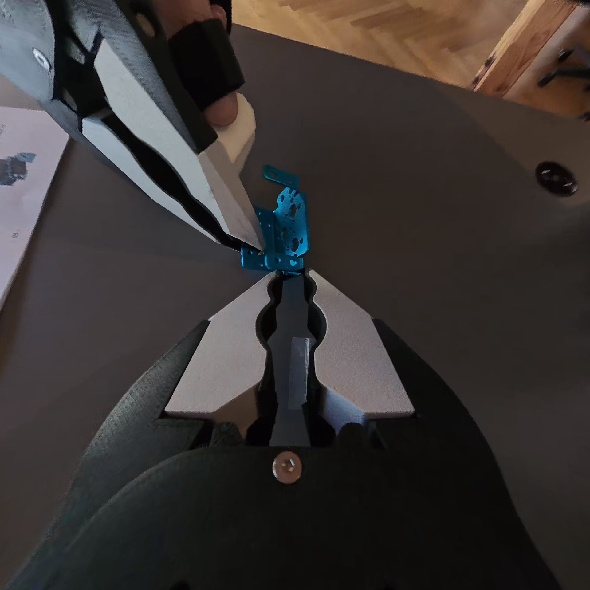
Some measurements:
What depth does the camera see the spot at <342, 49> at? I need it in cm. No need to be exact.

179 cm.

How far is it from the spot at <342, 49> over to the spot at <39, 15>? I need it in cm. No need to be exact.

244 cm.

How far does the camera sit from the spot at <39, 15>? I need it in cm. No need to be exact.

8 cm.

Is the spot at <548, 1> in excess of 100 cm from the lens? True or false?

True.

